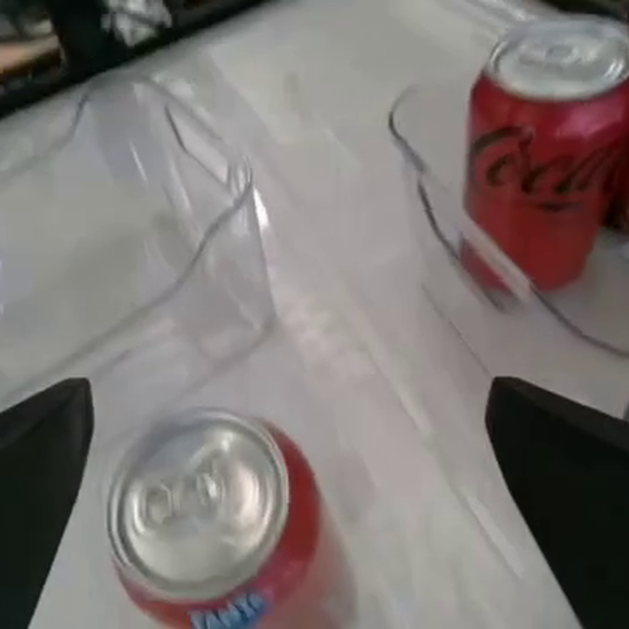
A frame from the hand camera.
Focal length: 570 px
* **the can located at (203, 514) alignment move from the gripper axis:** 22mm left and 52mm down
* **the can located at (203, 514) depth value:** 157mm
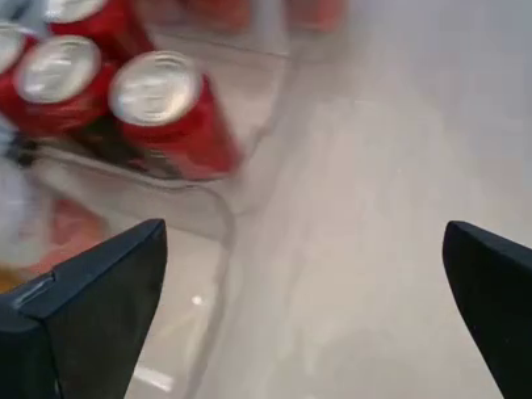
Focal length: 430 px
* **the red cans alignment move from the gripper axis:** 66mm left and 0mm up
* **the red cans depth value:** 251mm
